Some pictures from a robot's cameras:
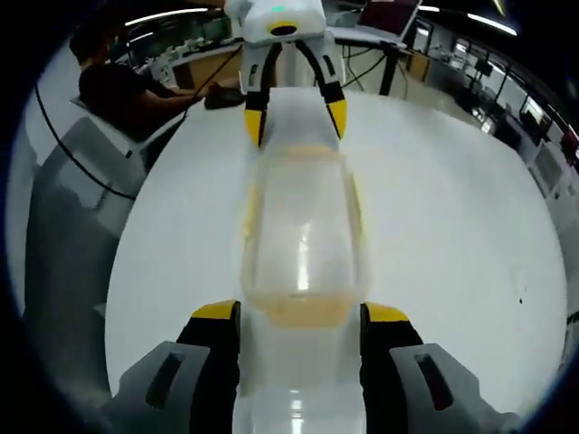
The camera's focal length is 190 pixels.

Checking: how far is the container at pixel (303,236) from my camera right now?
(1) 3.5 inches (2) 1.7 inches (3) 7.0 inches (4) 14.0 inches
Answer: (3) 7.0 inches
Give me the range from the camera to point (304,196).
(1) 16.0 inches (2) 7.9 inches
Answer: (2) 7.9 inches
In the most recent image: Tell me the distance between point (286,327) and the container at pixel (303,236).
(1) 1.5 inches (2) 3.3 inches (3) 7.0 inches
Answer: (2) 3.3 inches
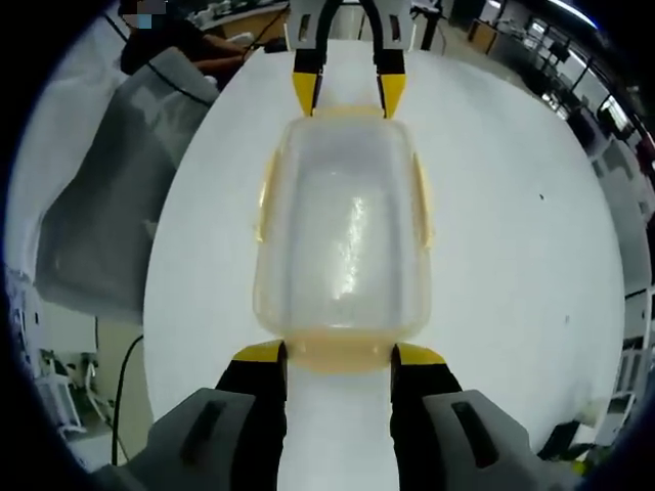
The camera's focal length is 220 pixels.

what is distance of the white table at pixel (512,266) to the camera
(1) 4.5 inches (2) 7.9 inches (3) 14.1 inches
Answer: (2) 7.9 inches
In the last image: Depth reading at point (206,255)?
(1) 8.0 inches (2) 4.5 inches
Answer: (1) 8.0 inches
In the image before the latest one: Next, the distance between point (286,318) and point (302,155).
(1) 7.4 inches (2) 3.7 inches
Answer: (1) 7.4 inches
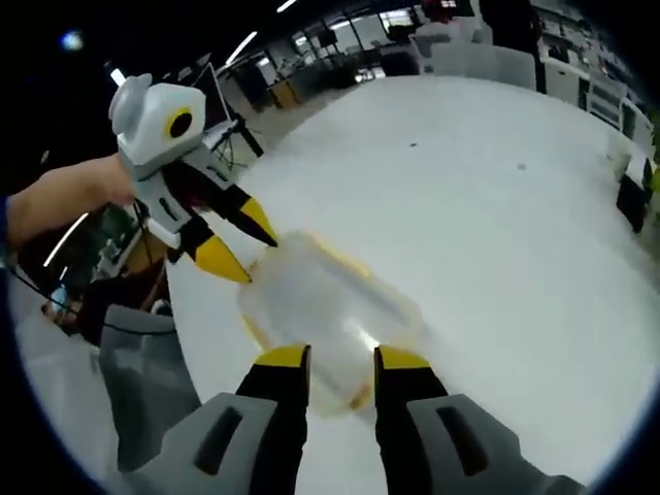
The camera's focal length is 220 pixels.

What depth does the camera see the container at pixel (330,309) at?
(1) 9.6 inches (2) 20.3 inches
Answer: (1) 9.6 inches
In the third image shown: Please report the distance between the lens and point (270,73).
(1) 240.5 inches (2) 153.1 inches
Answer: (2) 153.1 inches
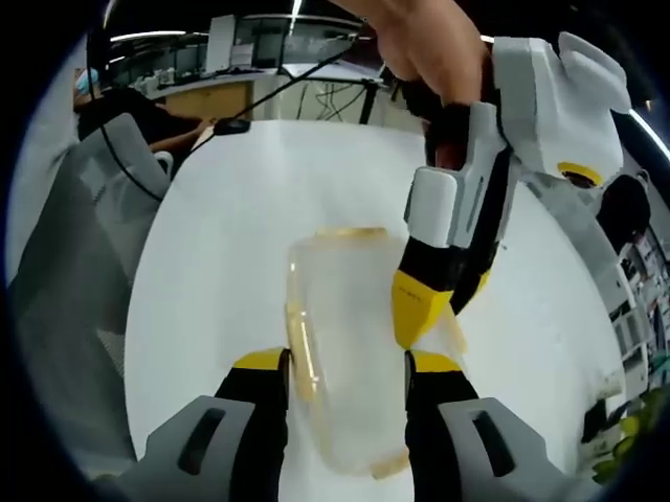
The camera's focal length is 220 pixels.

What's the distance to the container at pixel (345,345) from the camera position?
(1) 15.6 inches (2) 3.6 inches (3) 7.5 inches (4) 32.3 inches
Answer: (3) 7.5 inches
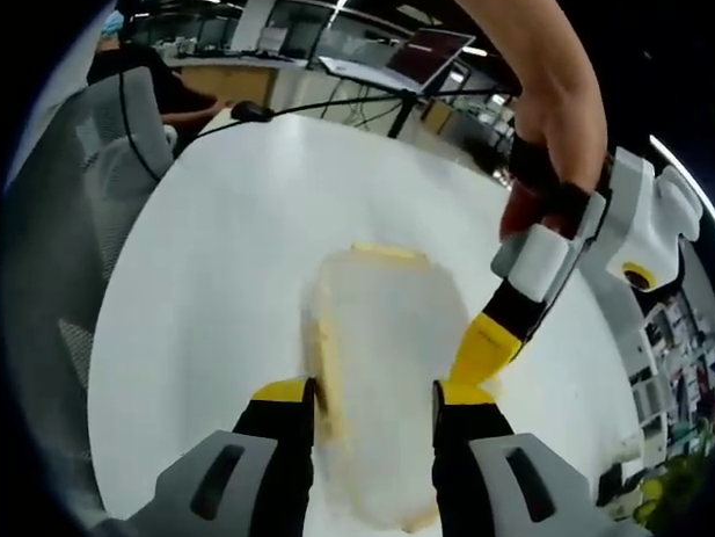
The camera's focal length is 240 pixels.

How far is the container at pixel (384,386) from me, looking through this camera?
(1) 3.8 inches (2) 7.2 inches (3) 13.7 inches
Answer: (2) 7.2 inches
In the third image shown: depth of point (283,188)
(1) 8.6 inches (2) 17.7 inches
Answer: (2) 17.7 inches
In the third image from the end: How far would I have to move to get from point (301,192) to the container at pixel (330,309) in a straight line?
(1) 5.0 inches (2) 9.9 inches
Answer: (2) 9.9 inches
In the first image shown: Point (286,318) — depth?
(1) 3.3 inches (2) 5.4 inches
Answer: (2) 5.4 inches
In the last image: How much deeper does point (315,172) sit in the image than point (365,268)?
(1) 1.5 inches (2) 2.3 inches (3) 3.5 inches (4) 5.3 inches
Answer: (3) 3.5 inches
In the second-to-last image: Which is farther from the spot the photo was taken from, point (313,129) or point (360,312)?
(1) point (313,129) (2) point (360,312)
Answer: (1) point (313,129)
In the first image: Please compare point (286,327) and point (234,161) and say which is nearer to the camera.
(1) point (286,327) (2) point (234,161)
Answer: (1) point (286,327)
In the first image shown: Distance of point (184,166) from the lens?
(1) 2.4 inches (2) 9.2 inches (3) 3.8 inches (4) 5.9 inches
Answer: (2) 9.2 inches
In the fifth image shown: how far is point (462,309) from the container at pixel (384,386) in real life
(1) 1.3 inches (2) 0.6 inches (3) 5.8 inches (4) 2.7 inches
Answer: (3) 5.8 inches
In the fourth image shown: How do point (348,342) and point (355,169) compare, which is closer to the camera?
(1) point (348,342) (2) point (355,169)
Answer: (1) point (348,342)
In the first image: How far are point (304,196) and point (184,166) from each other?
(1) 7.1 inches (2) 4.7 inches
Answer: (1) 7.1 inches
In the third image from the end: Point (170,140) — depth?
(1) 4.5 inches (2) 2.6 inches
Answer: (1) 4.5 inches
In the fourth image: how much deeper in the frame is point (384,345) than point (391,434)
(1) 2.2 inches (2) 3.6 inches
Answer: (1) 2.2 inches
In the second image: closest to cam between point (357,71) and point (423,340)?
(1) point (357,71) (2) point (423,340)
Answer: (2) point (423,340)
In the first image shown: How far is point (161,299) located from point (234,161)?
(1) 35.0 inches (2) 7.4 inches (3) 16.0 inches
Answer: (2) 7.4 inches
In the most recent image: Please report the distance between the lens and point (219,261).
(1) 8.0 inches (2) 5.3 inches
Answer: (1) 8.0 inches
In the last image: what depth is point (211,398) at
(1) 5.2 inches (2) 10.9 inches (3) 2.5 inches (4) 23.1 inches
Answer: (1) 5.2 inches
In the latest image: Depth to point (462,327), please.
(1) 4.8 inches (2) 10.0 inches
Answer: (2) 10.0 inches
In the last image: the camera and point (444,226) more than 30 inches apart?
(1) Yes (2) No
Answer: (2) No
